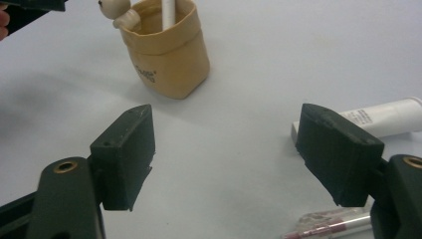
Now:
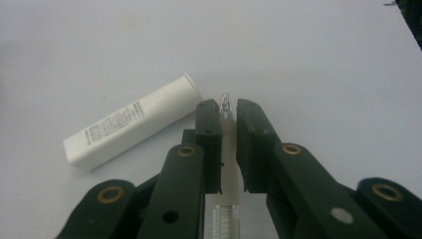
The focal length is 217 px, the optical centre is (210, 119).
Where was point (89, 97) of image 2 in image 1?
[290, 94]
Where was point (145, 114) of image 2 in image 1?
[373, 121]
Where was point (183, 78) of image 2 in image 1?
[413, 101]
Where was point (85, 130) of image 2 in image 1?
hidden
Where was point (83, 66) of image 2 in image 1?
[281, 69]
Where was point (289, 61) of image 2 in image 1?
out of view
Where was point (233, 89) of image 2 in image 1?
out of view
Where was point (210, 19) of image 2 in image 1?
[411, 54]
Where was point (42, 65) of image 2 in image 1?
[245, 60]
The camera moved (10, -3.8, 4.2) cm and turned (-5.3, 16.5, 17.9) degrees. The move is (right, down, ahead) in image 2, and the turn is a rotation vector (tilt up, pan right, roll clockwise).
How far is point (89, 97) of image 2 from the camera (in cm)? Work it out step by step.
Same point in image 1: (290, 94)
Lens distortion: small
Corrected for the turn = (290, 94) rotated by (5.3, -16.5, -17.9) degrees = (212, 62)
Disparity in x = 212 - 89 = 123 px
Pixels from centre = 212 - 210 = 2 px
Depth = (focal length * move right - pixels from centre * move ahead) / disparity = (217 * 10 - 2 * 4.2) / 123 = (2170 - 8.4) / 123 = 2161.6 / 123 = 17.6 cm
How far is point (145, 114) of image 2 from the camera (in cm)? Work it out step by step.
Same point in image 1: (373, 121)
Lens distortion: small
Corrected for the turn = (373, 121) rotated by (5.3, -16.5, -17.9) degrees = (284, 68)
Disparity in x = 284 - 145 = 139 px
Pixels from centre = 284 - 210 = 74 px
Depth = (focal length * move right - pixels from centre * move ahead) / disparity = (217 * 10 - 74 * 4.2) / 139 = (2170 - 310.8) / 139 = 1859.2 / 139 = 13.4 cm
